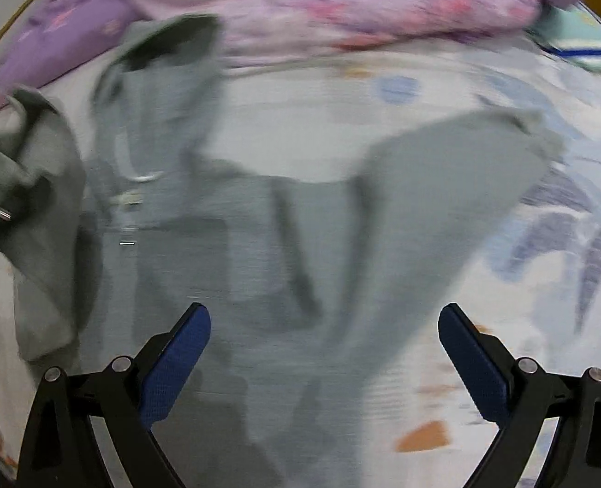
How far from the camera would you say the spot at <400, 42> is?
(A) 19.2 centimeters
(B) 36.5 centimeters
B
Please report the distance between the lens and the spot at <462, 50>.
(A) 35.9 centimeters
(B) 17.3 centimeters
A
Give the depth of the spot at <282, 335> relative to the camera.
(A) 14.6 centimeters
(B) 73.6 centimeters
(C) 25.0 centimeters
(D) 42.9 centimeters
C
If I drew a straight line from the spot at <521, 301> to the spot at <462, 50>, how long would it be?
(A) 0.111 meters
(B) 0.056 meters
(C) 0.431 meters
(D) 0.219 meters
C
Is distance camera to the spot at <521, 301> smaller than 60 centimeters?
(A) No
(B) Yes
B
